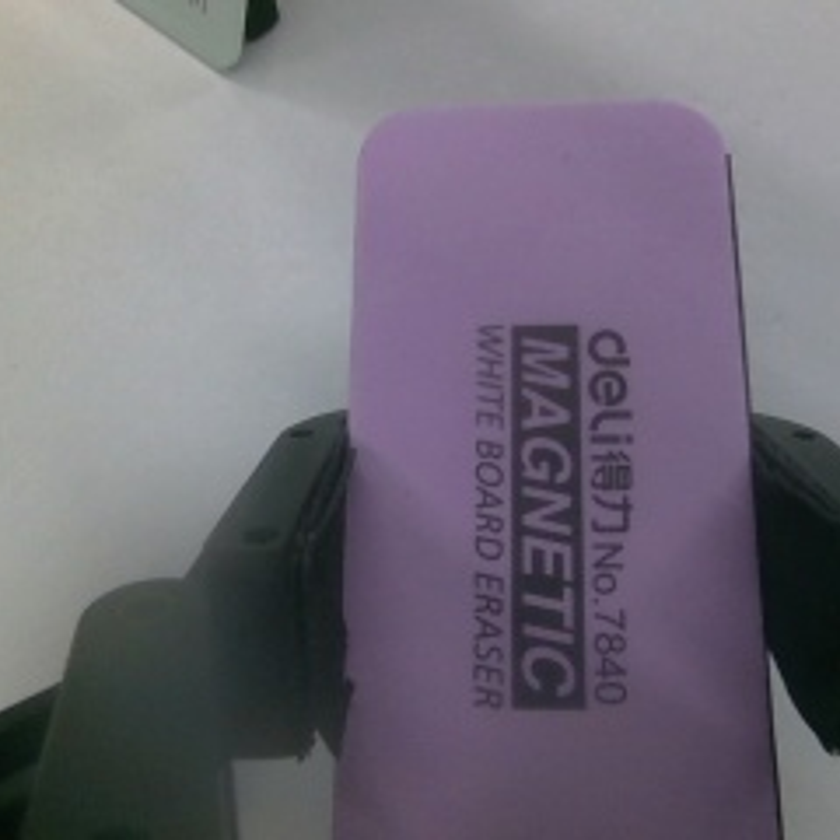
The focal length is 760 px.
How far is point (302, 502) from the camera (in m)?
0.077
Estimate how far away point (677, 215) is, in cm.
9.2
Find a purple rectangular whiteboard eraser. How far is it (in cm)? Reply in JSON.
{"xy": [561, 708], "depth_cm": 8.3}
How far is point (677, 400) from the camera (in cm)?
8.8
